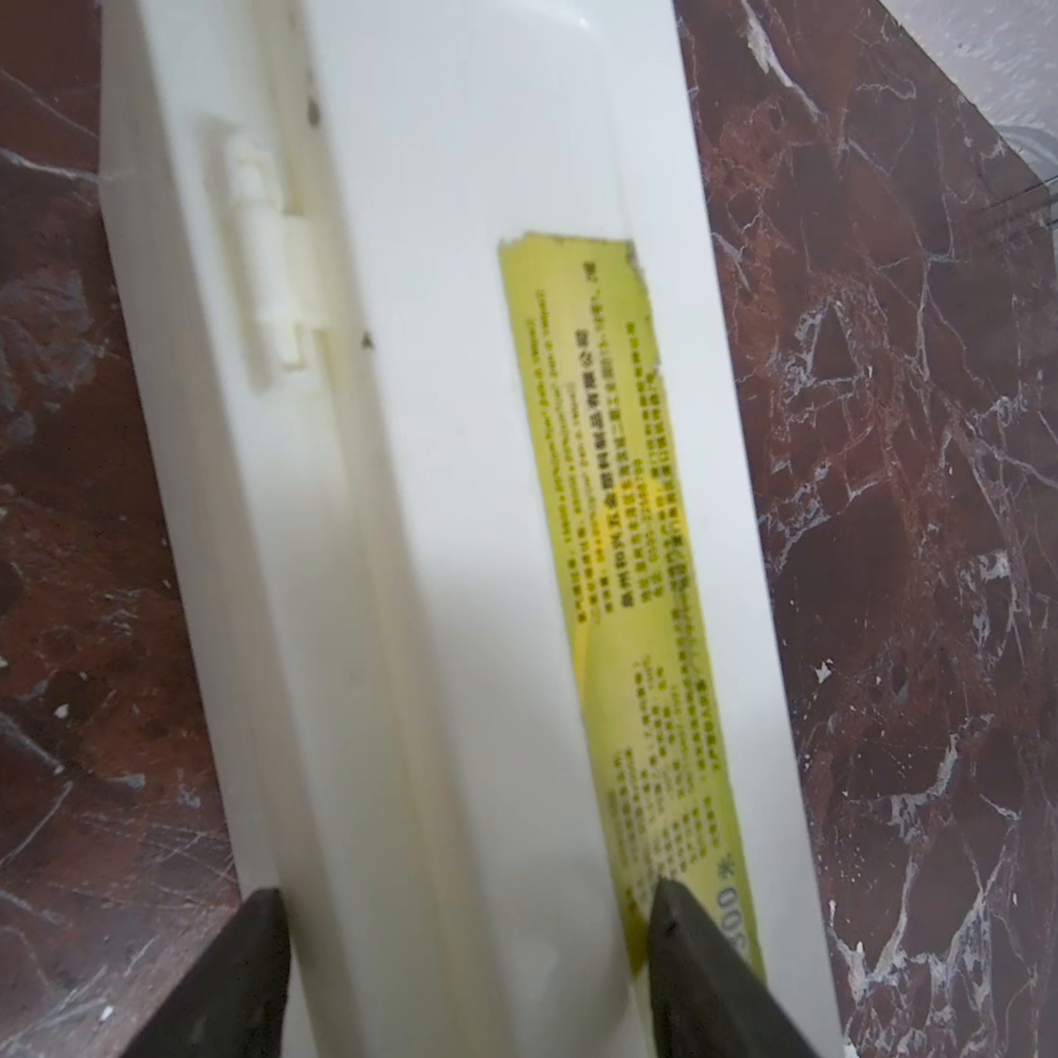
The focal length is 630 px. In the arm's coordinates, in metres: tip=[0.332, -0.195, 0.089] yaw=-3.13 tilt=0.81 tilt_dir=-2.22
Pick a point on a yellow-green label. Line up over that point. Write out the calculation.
Yellow-green label: pixel (584, 334)
Spot straight below the gripper: (465, 917)
Error right in the picture: about 0.010 m
Error up in the picture: about 0.082 m
Picture right, in the arm's axes = (cos(yaw), sin(yaw)) = (cos(-3.13), sin(-3.13)) = (-1.000, -0.012)
Picture up, in the arm's axes = (-sin(yaw), cos(yaw)) = (0.012, -1.000)
Move = error right * picture right + error up * picture up = 0.010 * (-1.000, -0.012) + 0.082 * (0.012, -1.000) = (-0.009, -0.082) m
New position = tip + move = (0.332, -0.195) + (-0.009, -0.082) = (0.323, -0.277) m
Distance to move = sqrt((-0.009)^2 + (-0.082)^2) = 0.082 m
Lined up to begin with (within 0.02 m)? 0.082 >= 0.02, so no
